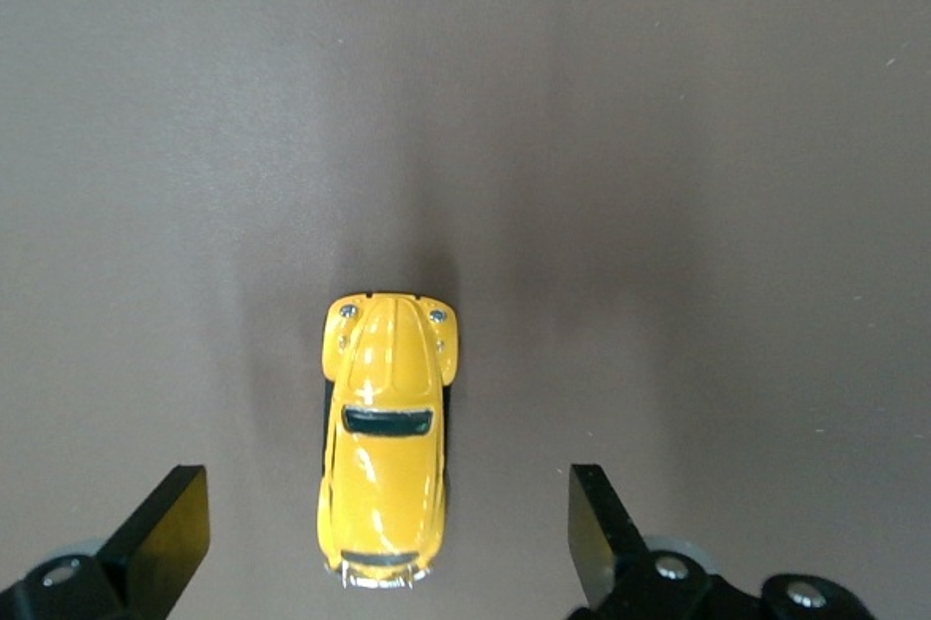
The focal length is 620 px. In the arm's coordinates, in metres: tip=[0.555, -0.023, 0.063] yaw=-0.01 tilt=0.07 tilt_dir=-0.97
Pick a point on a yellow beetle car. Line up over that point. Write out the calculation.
Yellow beetle car: pixel (389, 354)
Spot straight below the gripper: (391, 421)
Gap right in the image ≈ 0.000 m
Gap up in the image ≈ 0.021 m
Image right, in the arm's axes = (cos(yaw), sin(yaw)) = (cos(-0.01), sin(-0.01)) = (1.000, -0.010)
Image up, in the arm's axes = (-sin(yaw), cos(yaw)) = (0.010, 1.000)
Move = gap right × image right + gap up × image up = 0.000 × (1.000, -0.010) + 0.021 × (0.010, 1.000) = (0.000, 0.021) m
Goal = tip + move = (0.555, -0.023) + (0.000, 0.021) = (0.555, -0.002) m
Distance to move = √(0.000² + 0.021²) = 0.021 m
Lined up already (within 0.02 m)? 0.021 ≥ 0.02, so no
